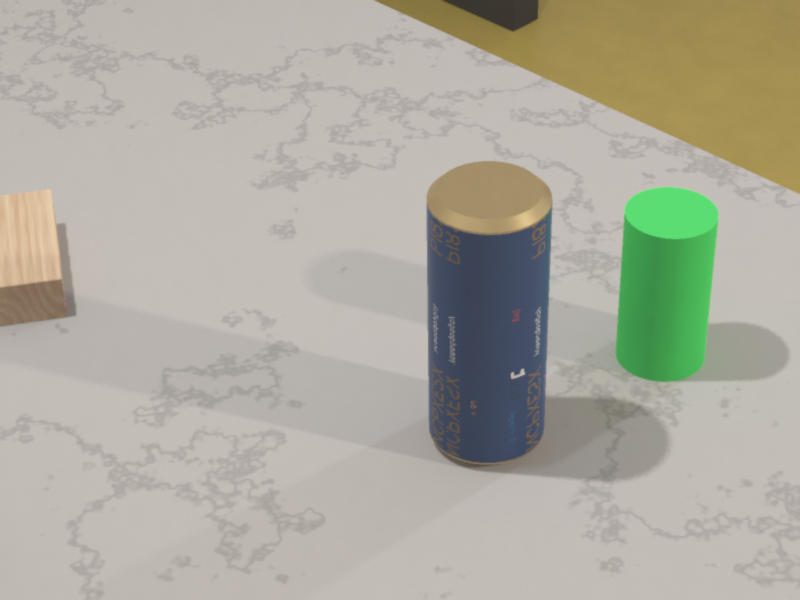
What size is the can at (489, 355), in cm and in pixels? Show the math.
Real size ≈ 13.9 cm
Edges: (489, 161), (489, 464)
Size in pixels = 464 - 161 = 303 px
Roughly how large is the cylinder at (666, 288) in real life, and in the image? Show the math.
Real size ≈ 9.3 cm
Edges: (660, 381), (673, 187)
Size in pixels = √((673 - 660)² + (381 - 187)²) = 194 px
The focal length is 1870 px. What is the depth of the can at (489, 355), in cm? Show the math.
Depth = focal length · real size / size in pixels = 1870 · 13.9 / 303 = 85.8 cm
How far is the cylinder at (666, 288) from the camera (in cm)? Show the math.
Depth = focal length · real size / size in pixels = 1870 · 9.3 / 194 = 89.6 cm
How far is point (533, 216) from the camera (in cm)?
77.1
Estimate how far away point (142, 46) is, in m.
1.169
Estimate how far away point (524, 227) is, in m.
0.768
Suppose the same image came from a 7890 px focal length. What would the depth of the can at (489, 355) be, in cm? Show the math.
Depth = focal length · real size / size in pixels = 7890 · 13.9 / 303 = 362.0 cm
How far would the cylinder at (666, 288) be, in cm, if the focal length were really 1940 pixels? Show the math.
Depth = focal length · real size / size in pixels = 1940 · 9.3 / 194 = 93.0 cm
